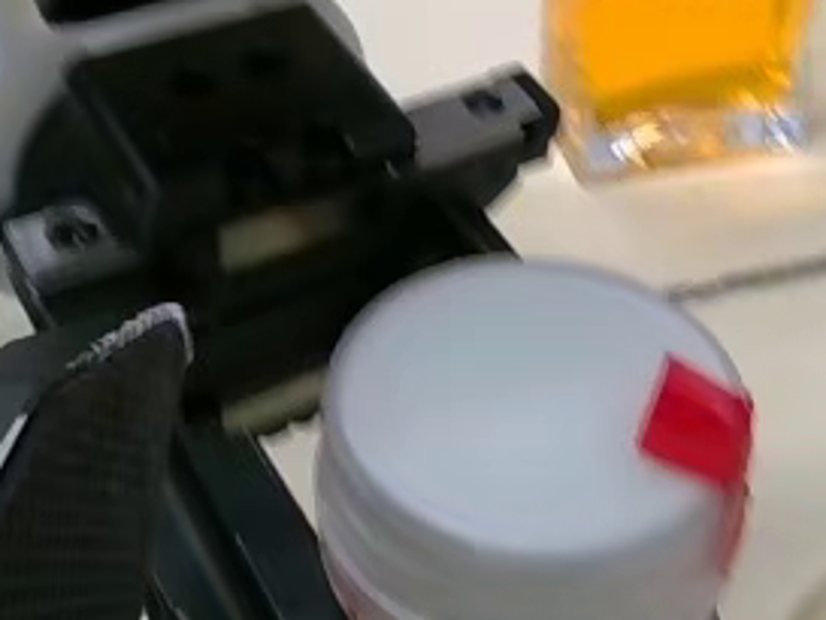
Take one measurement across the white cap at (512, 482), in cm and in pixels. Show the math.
Physical span ≈ 3.5 cm
Edge pixels: (319, 474), (718, 491)
Span in the image = √((718 − 319)² + (491 − 474)²) = 399 px
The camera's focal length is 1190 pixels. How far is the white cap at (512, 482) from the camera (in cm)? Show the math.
Depth = focal length × physical span ÷ span in the image = 1190 × 3.5 ÷ 399 = 10.4 cm
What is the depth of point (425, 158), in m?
0.16
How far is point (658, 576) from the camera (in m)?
0.10
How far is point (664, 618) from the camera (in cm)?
10.3
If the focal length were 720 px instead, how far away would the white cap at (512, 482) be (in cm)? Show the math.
Depth = focal length × physical span ÷ span in the image = 720 × 3.5 ÷ 399 = 6.3 cm
